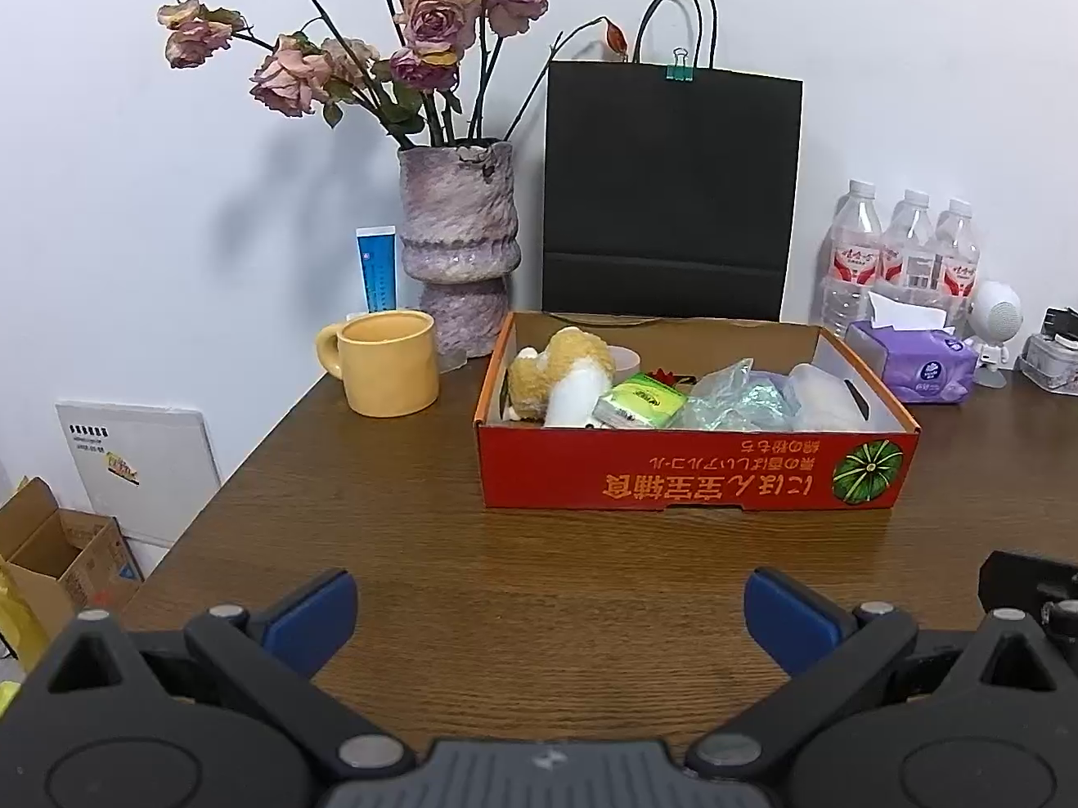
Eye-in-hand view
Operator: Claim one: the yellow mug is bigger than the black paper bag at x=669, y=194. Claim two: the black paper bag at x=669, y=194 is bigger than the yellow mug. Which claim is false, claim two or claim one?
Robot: claim one
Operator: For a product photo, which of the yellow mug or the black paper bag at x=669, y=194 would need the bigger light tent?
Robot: the black paper bag
